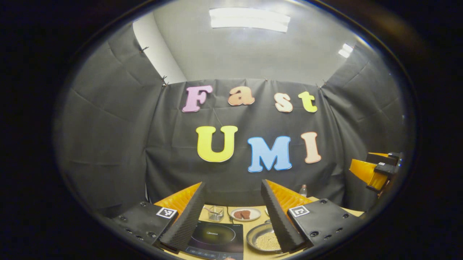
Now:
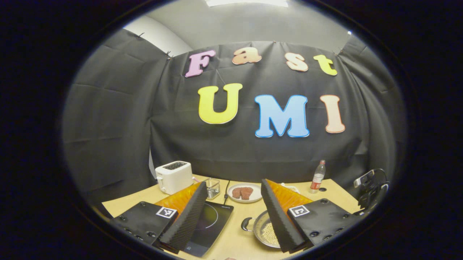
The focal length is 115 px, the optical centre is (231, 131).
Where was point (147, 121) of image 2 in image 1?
[142, 152]
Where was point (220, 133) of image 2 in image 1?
[217, 169]
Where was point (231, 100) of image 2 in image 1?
[228, 142]
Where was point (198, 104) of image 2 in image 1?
[196, 143]
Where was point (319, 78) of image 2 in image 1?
[301, 117]
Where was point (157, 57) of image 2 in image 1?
[153, 82]
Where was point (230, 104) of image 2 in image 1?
[227, 145]
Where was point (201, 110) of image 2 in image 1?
[200, 149]
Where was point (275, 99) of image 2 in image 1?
[264, 140]
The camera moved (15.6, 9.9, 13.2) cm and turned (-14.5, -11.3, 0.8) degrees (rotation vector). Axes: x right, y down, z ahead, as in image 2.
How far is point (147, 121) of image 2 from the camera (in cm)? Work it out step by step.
Same point in image 1: (142, 152)
Lens distortion: too large to triangulate
Estimated depth ~ 87.5 cm
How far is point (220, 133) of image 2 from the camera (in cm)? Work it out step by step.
Same point in image 1: (217, 169)
Lens distortion: too large to triangulate
Estimated depth ~ 82.4 cm
